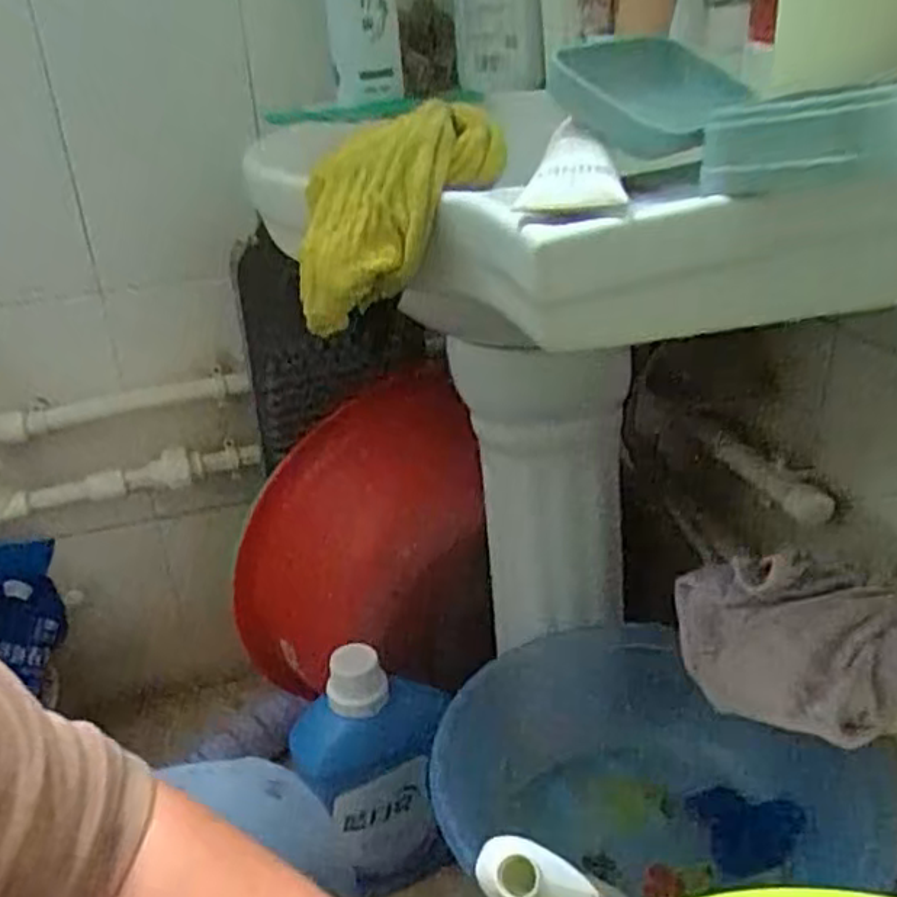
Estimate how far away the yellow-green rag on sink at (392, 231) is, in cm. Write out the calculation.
Edge pixels: (488, 113), (305, 324)
True size ≈ 16.6 cm
Size in pixels = √((488 - 305)² + (324 - 113)²) = 279 px
Focal length ≈ 870 px
Depth = focal length · true size / size in pixels = 870 · 16.6 / 279 = 51.8 cm
